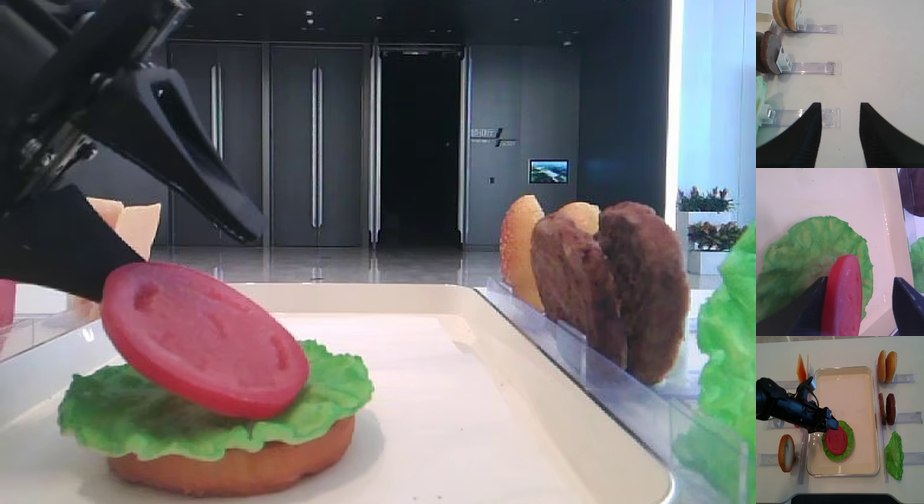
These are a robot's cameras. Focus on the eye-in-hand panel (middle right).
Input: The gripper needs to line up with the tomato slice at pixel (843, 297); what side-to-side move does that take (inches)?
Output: 0.4 in to the left.
